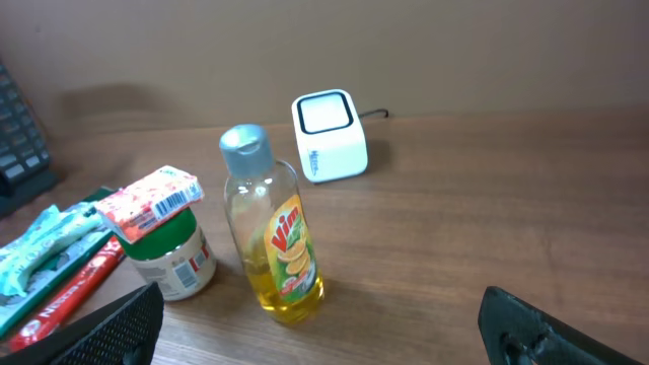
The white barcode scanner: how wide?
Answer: 8.7 cm
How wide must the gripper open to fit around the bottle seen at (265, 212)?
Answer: 5.2 cm
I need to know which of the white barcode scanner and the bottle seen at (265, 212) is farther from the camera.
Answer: the white barcode scanner
